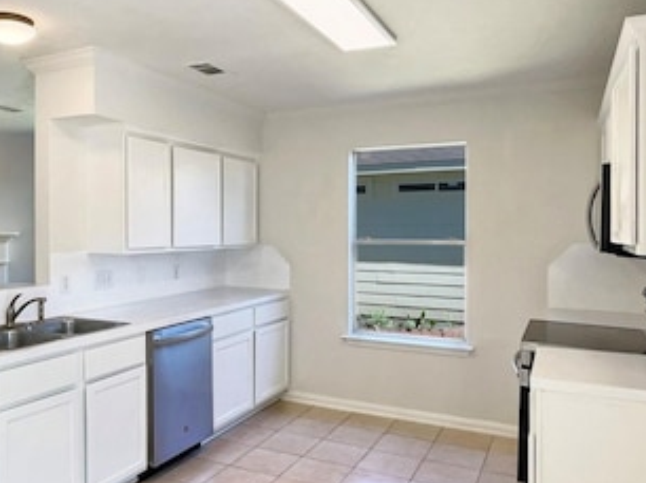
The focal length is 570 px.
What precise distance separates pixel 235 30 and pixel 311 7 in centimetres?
48

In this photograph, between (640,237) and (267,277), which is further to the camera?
(267,277)

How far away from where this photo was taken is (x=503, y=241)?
4262mm

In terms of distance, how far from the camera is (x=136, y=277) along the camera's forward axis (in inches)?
157

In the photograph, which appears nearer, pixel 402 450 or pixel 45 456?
pixel 45 456

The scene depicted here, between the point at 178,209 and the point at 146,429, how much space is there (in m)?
1.49

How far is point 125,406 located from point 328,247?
2.24 m

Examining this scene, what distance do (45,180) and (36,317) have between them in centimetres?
82

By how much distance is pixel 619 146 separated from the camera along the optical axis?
2415 mm

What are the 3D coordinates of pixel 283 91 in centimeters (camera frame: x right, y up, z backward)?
(-31, 108, -412)

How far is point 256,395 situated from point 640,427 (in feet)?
9.09

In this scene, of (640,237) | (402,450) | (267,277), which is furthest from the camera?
(267,277)

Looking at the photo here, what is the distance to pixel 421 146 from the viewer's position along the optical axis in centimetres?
448

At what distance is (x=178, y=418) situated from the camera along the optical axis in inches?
132

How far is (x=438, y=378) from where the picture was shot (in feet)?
14.5

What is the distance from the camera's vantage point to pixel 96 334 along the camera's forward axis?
2777 millimetres

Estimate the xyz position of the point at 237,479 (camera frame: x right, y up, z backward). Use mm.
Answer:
(-528, -1425, -3294)

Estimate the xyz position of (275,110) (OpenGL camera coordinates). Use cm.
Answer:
(-43, 109, -476)

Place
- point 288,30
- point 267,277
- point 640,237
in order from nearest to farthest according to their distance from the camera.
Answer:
point 640,237 → point 288,30 → point 267,277

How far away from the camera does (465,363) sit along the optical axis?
435 cm

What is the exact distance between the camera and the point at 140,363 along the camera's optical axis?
10.1 feet

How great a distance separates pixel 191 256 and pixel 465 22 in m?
2.81

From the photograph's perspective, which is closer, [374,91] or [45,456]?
[45,456]
